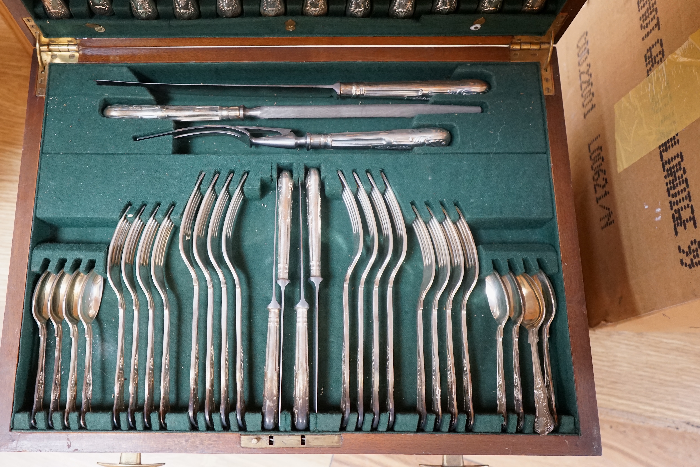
Which one is deeper in the image, the green felt tray insert near [168, 178] or the surface at [1, 143]?
surface at [1, 143]

The carving knife near [348, 89] is how far from the camera? [meters] Just the number.
0.597

is the camera less than 0.31 m away from the teaspoon near [533, 327]
(yes/no)
no

